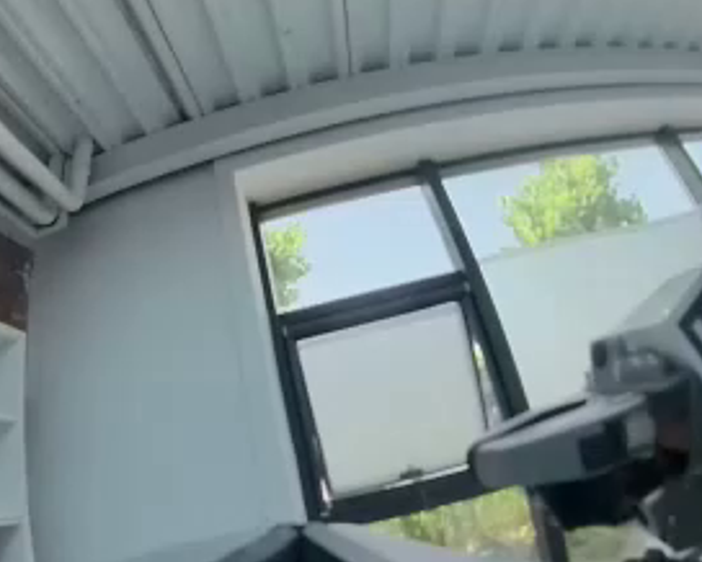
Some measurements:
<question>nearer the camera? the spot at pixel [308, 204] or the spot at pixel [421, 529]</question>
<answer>The spot at pixel [421, 529]</answer>
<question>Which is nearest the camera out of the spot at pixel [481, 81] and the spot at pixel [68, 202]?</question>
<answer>The spot at pixel [68, 202]</answer>
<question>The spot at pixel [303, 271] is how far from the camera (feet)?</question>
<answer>6.3 ft</answer>
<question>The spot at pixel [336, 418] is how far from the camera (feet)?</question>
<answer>5.4 ft</answer>
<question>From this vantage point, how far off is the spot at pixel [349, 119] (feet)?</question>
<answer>6.0 ft</answer>
